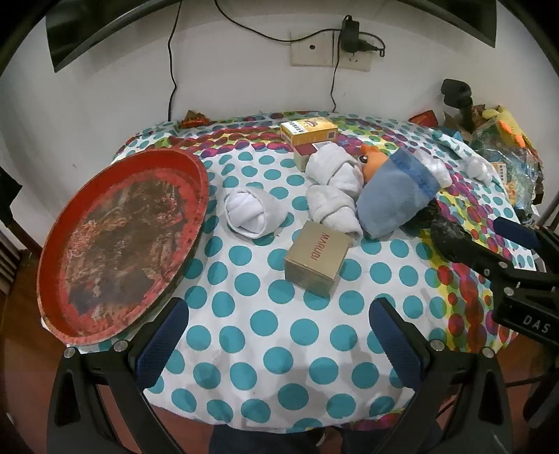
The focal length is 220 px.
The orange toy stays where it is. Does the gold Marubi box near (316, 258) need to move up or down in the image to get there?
Up.

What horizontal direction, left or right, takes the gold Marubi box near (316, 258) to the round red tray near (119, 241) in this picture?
Left.

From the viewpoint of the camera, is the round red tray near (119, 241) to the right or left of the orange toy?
Left.

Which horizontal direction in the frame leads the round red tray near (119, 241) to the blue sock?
Right.

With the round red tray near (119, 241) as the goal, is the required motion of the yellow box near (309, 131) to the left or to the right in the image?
Left.

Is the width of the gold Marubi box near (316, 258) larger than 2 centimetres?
Yes.

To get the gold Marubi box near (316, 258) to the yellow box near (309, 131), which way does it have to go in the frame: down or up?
Up.

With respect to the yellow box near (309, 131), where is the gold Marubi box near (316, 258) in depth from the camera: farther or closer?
Closer.

